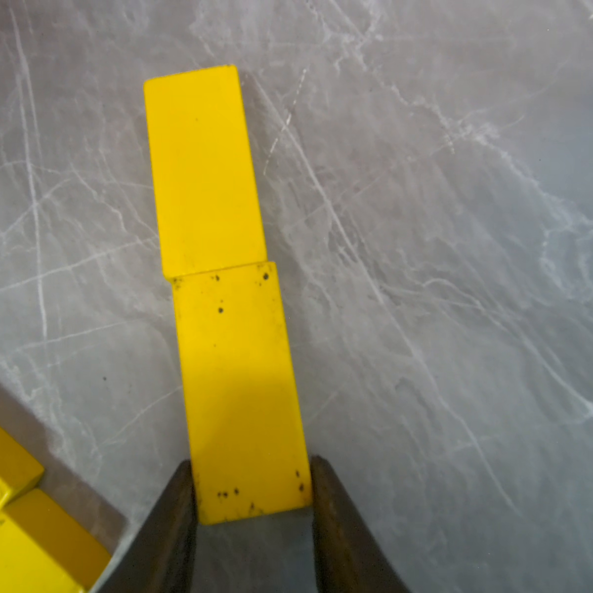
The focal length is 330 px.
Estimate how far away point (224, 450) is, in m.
0.088
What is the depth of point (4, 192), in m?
0.117
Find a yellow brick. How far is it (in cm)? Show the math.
Position in the image: (243, 414)
Edges: (185, 400), (295, 384)
Size in the image = sqrt((295 - 185)**2 + (400 - 384)**2) = 111 px
True size ~ 3.0 cm
Distance from the camera = focal length * true size / size in the image = 330 * 3.0 / 111 = 8.9 cm
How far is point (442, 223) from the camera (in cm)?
11.1
